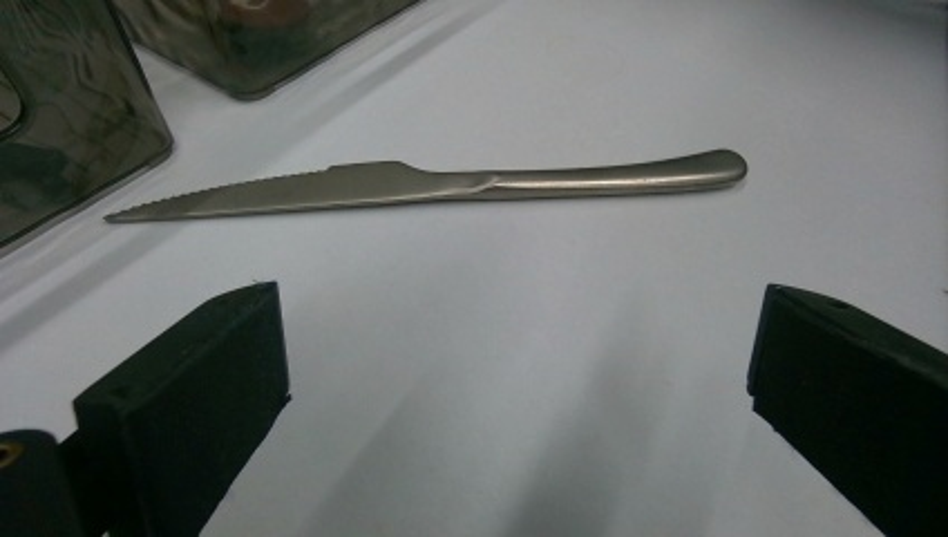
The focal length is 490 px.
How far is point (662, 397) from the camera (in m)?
0.140
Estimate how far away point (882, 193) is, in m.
0.203
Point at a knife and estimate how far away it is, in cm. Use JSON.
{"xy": [448, 186], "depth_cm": 17.7}
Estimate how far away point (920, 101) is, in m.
0.248
